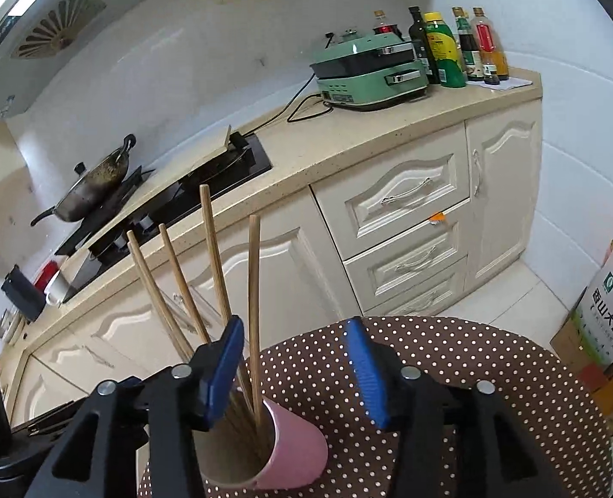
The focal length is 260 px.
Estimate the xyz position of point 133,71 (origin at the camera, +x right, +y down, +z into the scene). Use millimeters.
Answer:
(-624, -662, 643)

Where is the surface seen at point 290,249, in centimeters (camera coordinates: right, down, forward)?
(-3.4, 0.1, 56.8)

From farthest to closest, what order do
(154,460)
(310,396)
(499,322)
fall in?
(499,322), (310,396), (154,460)

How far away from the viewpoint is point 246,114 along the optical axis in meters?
0.88

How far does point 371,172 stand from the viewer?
50.8cm

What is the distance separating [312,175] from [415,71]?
14.65 inches

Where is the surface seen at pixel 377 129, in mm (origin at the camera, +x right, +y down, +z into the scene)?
(146, -243, 486)

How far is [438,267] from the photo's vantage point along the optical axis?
2.443ft

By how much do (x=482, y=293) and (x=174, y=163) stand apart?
123.1 centimetres

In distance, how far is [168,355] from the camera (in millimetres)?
684

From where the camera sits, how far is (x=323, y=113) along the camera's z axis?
2.346ft

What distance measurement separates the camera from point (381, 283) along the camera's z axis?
28.00 inches

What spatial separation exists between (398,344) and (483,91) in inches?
27.44

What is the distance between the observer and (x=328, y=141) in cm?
52.1

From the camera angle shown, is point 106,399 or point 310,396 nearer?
point 106,399

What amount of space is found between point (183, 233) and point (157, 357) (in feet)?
1.58

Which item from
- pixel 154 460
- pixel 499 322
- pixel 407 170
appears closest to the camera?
pixel 154 460

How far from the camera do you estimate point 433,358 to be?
0.756 feet

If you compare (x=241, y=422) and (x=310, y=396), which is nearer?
(x=241, y=422)

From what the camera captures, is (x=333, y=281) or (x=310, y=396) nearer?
(x=310, y=396)

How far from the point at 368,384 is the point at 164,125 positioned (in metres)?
1.05

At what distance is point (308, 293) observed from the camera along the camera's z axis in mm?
660

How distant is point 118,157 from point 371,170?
683 mm
